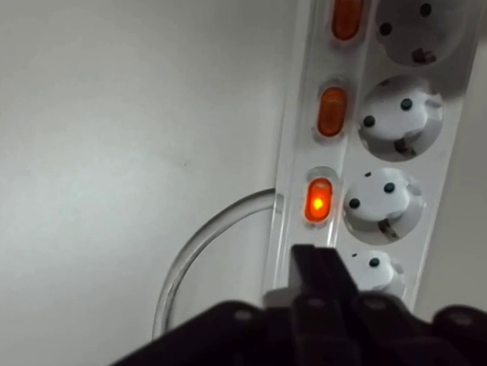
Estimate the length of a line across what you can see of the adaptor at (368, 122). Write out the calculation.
Physical span ≈ 7.9 cm
Opposite edges: (285, 112), (455, 134)
Span in the image = √((455 - 285)² + (134 - 112)²) = 171 px
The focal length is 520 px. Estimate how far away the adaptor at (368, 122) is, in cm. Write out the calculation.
Distance = focal length × physical span / span in the image = 520 × 7.9 / 171 = 24.0 cm
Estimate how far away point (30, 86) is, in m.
0.272
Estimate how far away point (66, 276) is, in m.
0.318
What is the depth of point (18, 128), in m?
0.281
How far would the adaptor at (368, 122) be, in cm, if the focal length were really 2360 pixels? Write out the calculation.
Distance = focal length × physical span / span in the image = 2360 × 7.9 / 171 = 109.0 cm
